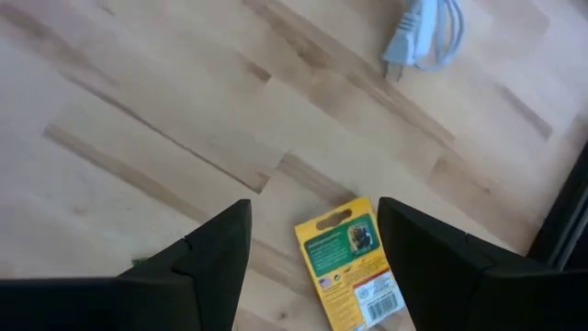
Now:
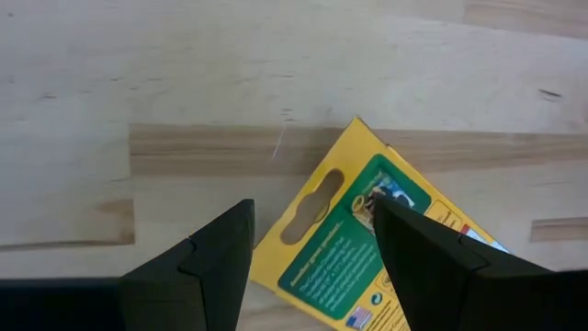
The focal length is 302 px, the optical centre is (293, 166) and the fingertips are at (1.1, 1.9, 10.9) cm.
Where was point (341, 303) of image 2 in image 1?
[322, 269]
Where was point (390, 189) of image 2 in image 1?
[366, 231]
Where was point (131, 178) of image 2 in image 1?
[275, 169]
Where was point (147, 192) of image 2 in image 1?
[277, 178]
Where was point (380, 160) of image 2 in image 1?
[368, 216]
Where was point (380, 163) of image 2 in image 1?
[367, 217]
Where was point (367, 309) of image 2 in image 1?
[331, 280]
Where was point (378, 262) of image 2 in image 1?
[346, 260]
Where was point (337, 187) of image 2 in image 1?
[346, 217]
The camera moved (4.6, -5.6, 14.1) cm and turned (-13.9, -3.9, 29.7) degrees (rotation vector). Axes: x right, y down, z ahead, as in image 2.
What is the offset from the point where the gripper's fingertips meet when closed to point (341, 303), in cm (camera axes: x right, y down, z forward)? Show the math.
Match in image 1: (322, 269)
Lens distortion: small
Without the rotation = (322, 269) rotated by (13.9, 3.9, -29.7) degrees = (368, 164)
Shift in y = 164 - 303 = -139 px
Pixels from centre = 164 - 166 = -2 px
Depth = (focal length × move down - pixels from centre × move ahead) / shift = (302 × (-5.6) - (-2) × 14.1) / (-139) = (-1691.2 - (-28.2)) / (-139) = -1663 / (-139) = 12.0 cm
Right of the camera = (x - centre x) × depth / focal length = (341 - 293) × 12.0 / 302 = 1.9 cm
Down from the camera = (y - centre y) × depth / focal length = (303 - 166) × 12.0 / 302 = 5.4 cm
From the fingertips = (right, down, depth) - fingertips = (1.9, 5.4, 12.0) - (1.1, 1.9, 10.9) = (0.8, 3.5, 1.1) cm
Between the fingers? no
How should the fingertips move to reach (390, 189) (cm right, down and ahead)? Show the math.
Match in image 1: (366, 231)
Lens distortion: small
Without the rotation = (366, 231) rotated by (13.9, 3.9, -29.7) degrees = (391, 110)
Shift in y = 110 - 189 = -79 px
Pixels from centre = 110 - 166 = -56 px
Depth = (focal length × move down - pixels from centre × move ahead) / shift = (302 × (-5.6) - (-56) × 14.1) / (-79) = (-1691.2 - (-789.6)) / (-79) = -901.6 / (-79) = 11.4 cm
Right of the camera = (x - centre x) × depth / focal length = (390 - 293) × 11.4 / 302 = 3.7 cm
Down from the camera = (y - centre y) × depth / focal length = (189 - 166) × 11.4 / 302 = 0.9 cm
From the fingertips = (right, down, depth) - fingertips = (3.7, 0.9, 11.4) - (1.1, 1.9, 10.9) = (2.6, -1.0, 0.5) cm
Between the fingers? maybe
